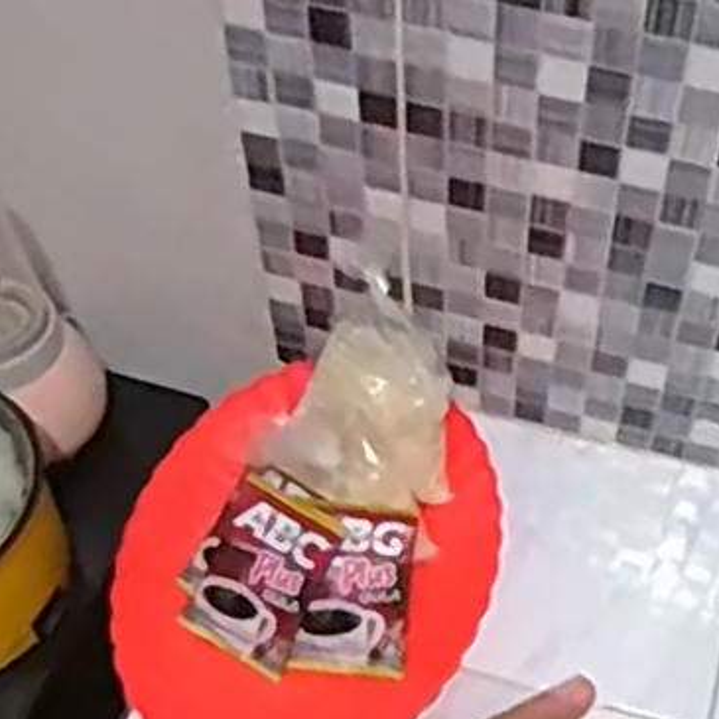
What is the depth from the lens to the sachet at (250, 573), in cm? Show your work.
Edge pixels: (307, 493), (217, 647)
Actual size parallel to the image plane ≈ 11.0 cm
Apparent size = √((307 - 217)² + (647 - 493)²) = 178 px
Focal length ≈ 1270 px
Depth = focal length · actual size / apparent size = 1270 · 11.0 / 178 = 78.5 cm
